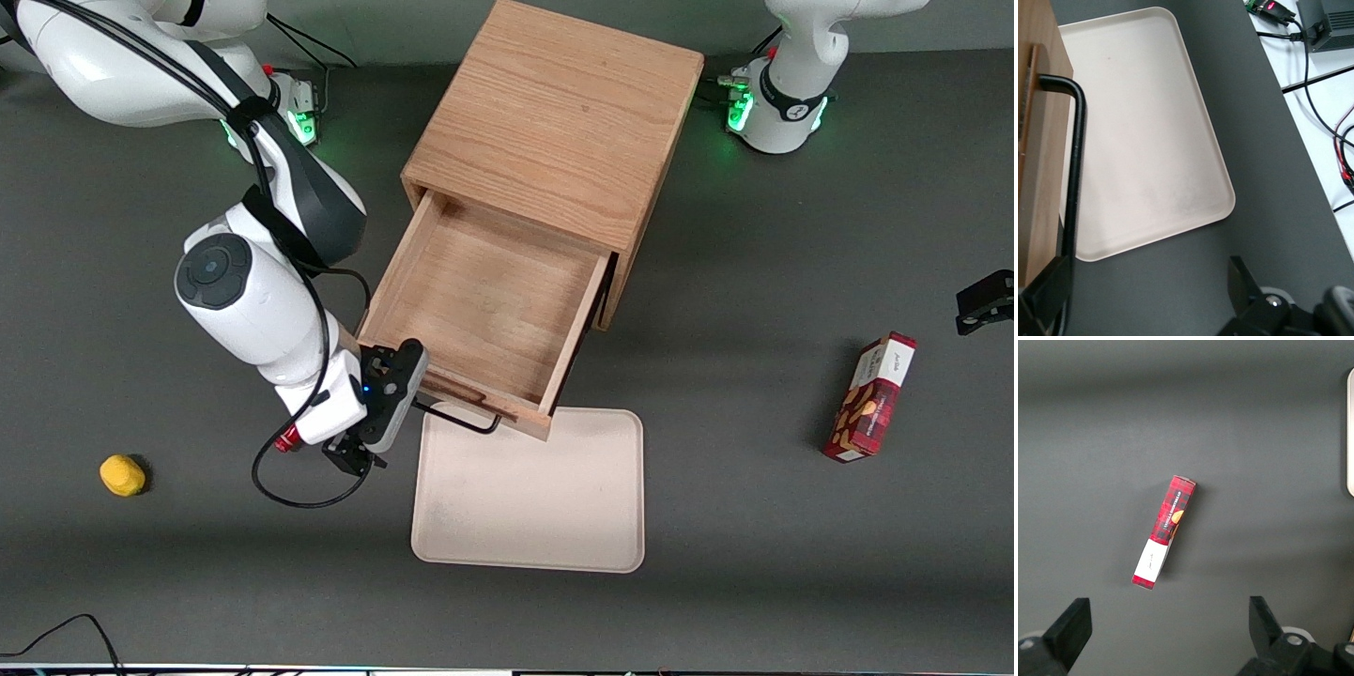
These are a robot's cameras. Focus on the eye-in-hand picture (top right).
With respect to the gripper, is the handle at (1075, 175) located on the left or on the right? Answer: left
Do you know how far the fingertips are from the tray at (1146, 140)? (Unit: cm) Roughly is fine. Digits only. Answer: 30
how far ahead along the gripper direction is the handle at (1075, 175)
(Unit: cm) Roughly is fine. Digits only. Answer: 1
